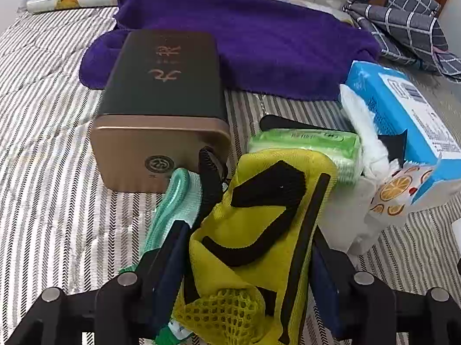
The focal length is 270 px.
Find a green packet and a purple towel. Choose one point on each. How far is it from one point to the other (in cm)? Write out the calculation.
Green packet: at (340, 145), depth ≈ 16.4 cm
Purple towel: at (274, 47), depth ≈ 33.7 cm
Offset in the image plane ≈ 14.2 cm
Depth offset = 33.7 − 16.4 = 17.3 cm
Total distance = √(offset in the image plane² + depth offset²) = √(14.2² + 17.3²) = 22.4 cm
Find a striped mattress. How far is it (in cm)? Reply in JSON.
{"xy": [46, 222], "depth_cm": 14.4}
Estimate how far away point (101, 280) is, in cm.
13.5
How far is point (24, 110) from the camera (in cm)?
19.3
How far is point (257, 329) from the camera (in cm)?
8.3
